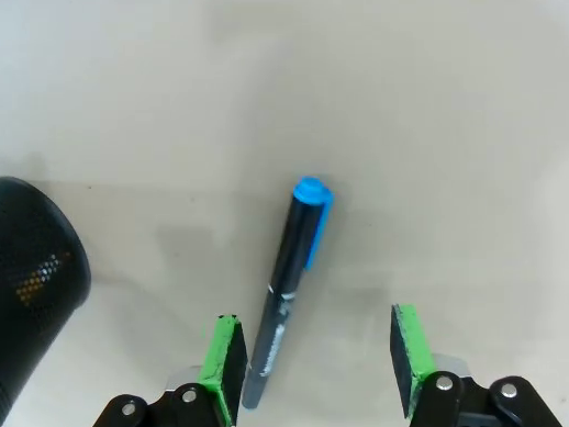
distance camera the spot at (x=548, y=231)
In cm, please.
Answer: 12.8 centimetres
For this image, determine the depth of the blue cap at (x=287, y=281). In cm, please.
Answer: 14.6 centimetres
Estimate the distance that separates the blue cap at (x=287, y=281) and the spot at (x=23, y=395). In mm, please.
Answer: 278 millimetres
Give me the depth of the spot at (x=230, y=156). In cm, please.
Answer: 13.5 centimetres
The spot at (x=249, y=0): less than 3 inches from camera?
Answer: no
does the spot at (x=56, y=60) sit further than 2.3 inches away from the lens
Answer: yes
